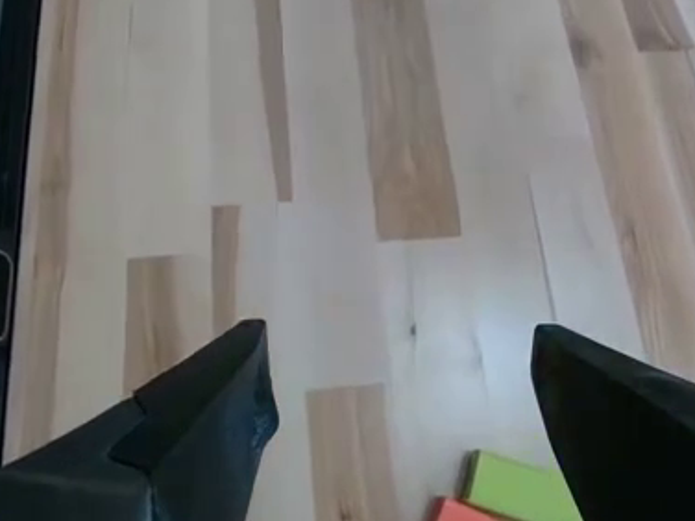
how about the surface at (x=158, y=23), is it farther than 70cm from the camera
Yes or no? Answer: no
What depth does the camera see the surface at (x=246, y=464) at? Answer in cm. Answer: 9.0cm
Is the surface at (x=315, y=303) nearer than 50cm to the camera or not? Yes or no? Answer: yes
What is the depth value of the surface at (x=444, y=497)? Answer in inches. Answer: 10.8in
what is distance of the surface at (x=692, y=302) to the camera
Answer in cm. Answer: 32.1cm
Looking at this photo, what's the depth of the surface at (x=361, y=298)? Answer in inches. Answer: 12.2in
